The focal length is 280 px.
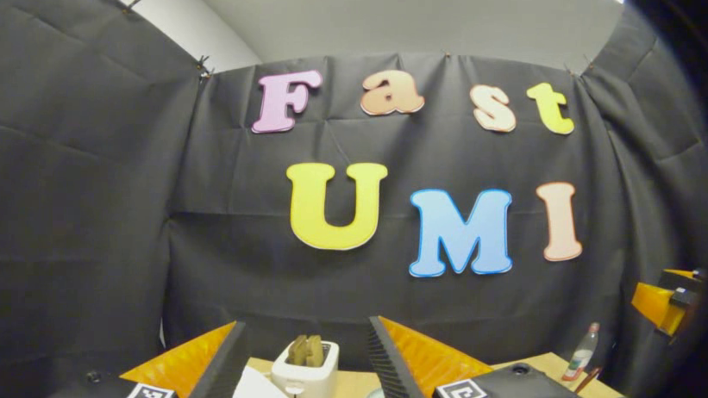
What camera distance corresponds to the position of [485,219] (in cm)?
81.2

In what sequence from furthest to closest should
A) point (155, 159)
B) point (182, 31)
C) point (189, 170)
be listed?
1. point (182, 31)
2. point (189, 170)
3. point (155, 159)

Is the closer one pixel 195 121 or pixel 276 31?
pixel 195 121

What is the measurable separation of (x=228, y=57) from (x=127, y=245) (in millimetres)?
2495

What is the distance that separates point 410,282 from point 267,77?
1.153 m

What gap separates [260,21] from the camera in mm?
2249

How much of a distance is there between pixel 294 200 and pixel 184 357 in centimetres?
85.9

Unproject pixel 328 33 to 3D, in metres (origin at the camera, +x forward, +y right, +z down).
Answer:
(2.402, -0.180, -1.976)

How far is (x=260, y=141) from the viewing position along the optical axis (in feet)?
3.395

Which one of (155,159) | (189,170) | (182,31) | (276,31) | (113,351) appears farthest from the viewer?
(276,31)

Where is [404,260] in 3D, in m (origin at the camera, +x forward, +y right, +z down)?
(0.830, 0.160, 0.215)

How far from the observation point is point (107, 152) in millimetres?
666

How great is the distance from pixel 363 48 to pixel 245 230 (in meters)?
2.618

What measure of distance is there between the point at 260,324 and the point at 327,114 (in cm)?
92.3

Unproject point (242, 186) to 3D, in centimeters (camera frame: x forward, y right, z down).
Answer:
(98.6, -42.2, -5.5)

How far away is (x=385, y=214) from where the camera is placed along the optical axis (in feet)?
2.886

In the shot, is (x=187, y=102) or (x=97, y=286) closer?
(x=97, y=286)

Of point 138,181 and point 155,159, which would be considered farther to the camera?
point 155,159

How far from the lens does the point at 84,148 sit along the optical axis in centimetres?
55.9

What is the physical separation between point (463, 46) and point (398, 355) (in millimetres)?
2893

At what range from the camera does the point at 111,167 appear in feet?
2.270

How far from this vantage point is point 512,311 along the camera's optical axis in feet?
2.337

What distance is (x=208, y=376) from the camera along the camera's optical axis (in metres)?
0.074
